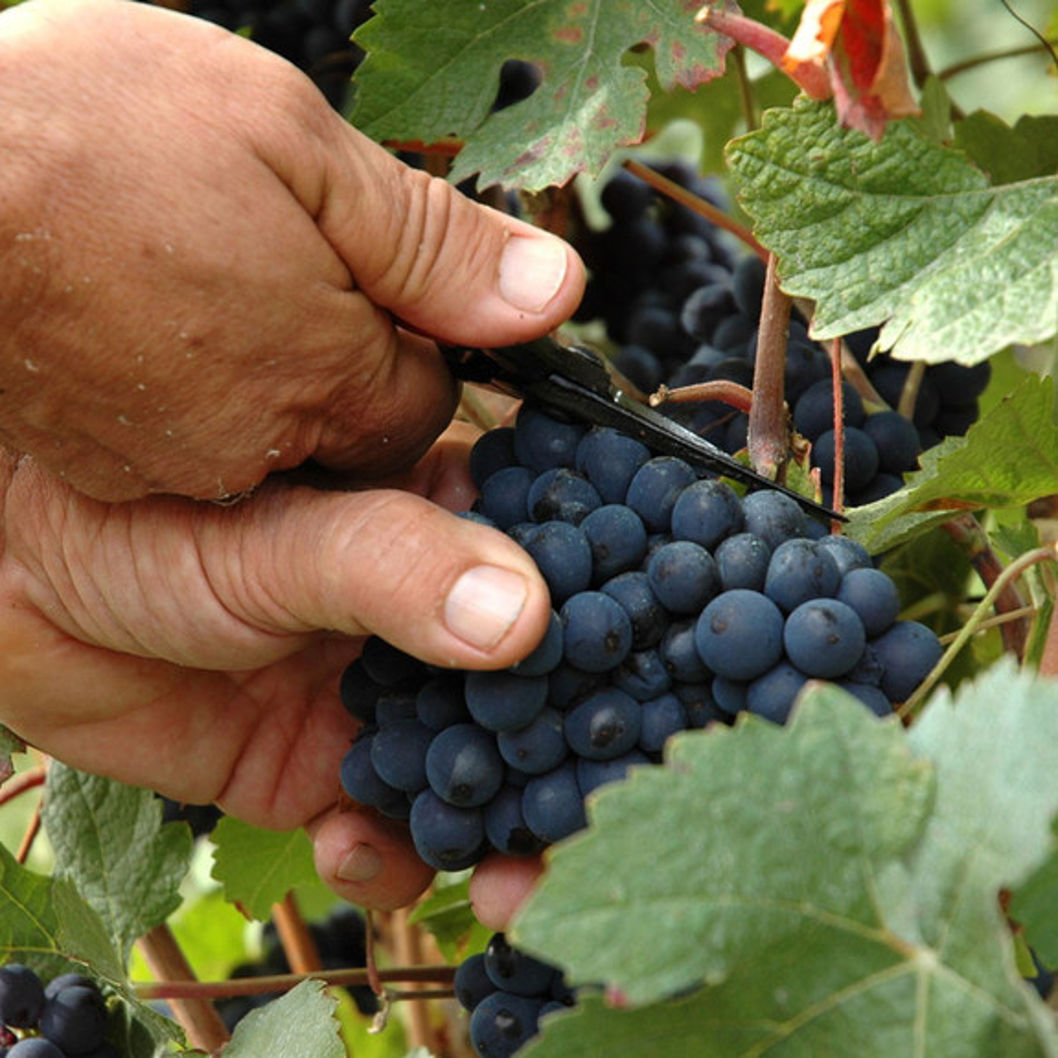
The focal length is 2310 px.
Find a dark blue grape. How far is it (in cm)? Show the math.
Position in the image: (740, 635)
Edges: (720, 703), (755, 591)
Apparent size = √((755 − 720)² + (703 − 591)²) = 117 px
Real size ≈ 1.8 cm
Distance = focal length × real size ÷ apparent size = 2310 × 1.8 ÷ 117 = 35.5 cm
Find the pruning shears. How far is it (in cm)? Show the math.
Position in the image: (600, 403)
Edges: (438, 345), (843, 517)
Apparent size = √((843 − 438)² + (517 − 345)²) = 440 px
Real size ≈ 7.6 cm
Distance = focal length × real size ÷ apparent size = 2310 × 7.6 ÷ 440 = 39.9 cm
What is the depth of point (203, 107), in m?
0.376
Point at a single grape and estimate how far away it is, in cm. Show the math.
Position in the image: (464, 766)
Edges: (455, 724), (473, 806)
Apparent size = √((473 − 455)² + (806 − 724)²) = 84 px
Real size ≈ 1.4 cm
Distance = focal length × real size ÷ apparent size = 2310 × 1.4 ÷ 84 = 38.5 cm
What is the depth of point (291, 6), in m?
0.515
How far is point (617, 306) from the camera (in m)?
0.545
